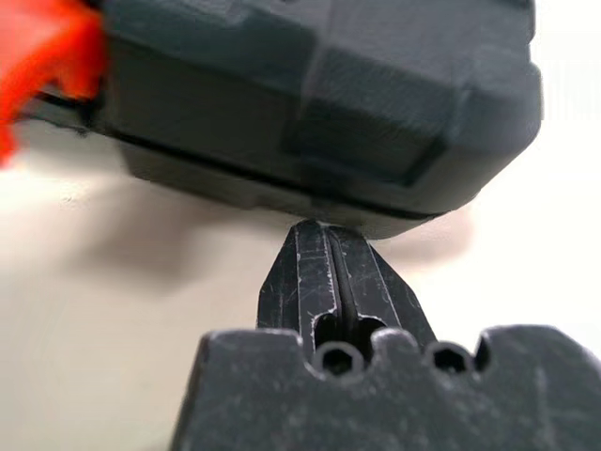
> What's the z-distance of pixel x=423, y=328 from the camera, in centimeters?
Around 6.1 centimeters
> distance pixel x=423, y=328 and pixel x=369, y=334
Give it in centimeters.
Around 0.9 centimeters
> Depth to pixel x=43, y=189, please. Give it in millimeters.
Around 107 millimeters
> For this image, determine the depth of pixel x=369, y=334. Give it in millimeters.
Around 63 millimeters
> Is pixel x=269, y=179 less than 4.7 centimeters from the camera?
No
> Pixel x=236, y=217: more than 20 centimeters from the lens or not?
No
